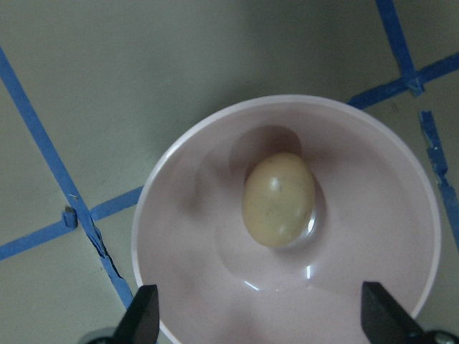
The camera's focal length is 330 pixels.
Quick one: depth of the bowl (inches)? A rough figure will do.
I'd estimate 9 in.
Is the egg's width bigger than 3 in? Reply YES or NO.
NO
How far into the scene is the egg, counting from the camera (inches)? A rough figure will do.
Roughly 7 in from the viewpoint.
